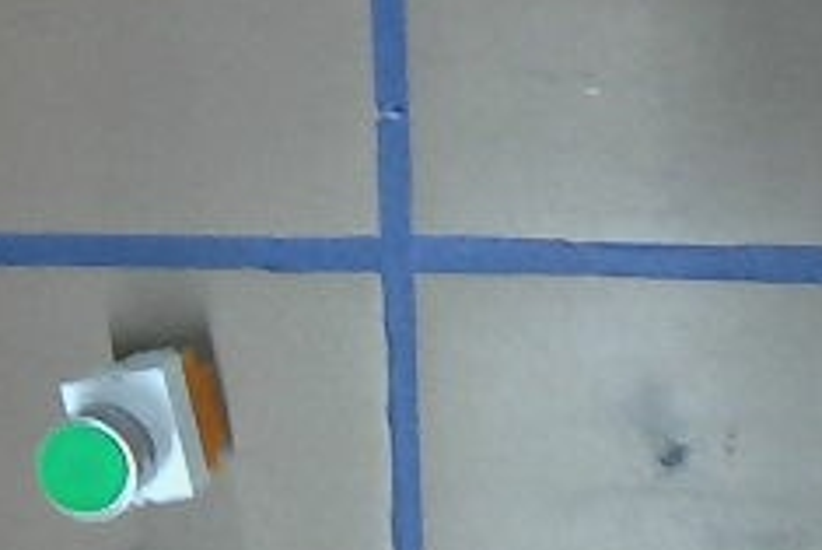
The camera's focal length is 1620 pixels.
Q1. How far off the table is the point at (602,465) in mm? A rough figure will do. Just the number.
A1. 0

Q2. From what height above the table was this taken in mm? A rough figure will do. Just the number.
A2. 453

